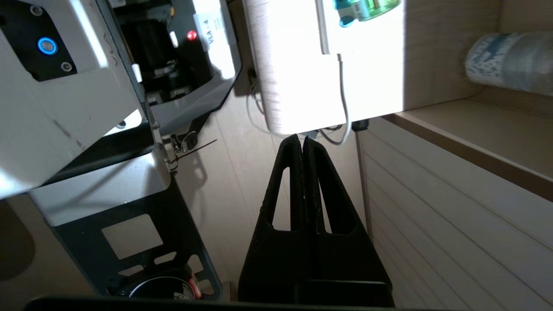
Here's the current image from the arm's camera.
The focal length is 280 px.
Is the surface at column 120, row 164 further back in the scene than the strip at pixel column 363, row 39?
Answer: no
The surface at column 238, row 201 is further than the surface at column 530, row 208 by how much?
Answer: 91.8 cm
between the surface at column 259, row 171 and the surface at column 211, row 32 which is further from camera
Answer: the surface at column 259, row 171
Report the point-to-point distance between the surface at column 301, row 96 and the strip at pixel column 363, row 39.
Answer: 11.6 cm
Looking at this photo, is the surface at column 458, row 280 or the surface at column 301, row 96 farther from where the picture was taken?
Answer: the surface at column 458, row 280
